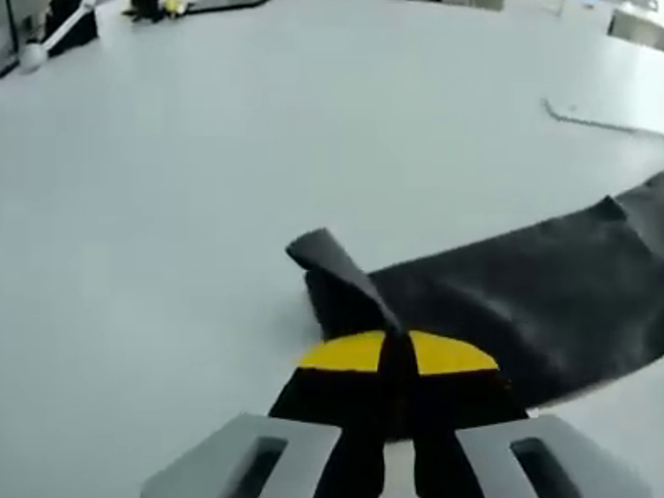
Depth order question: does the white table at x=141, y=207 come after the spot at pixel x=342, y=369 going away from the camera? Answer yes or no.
yes
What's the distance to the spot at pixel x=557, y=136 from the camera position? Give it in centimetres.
~30.5 cm
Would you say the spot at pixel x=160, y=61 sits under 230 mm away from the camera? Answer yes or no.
no
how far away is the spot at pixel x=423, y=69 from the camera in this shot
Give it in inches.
~16.3 in
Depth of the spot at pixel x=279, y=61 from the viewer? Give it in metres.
~0.453 m
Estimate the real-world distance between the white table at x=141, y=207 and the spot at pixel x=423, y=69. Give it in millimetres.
~377 mm
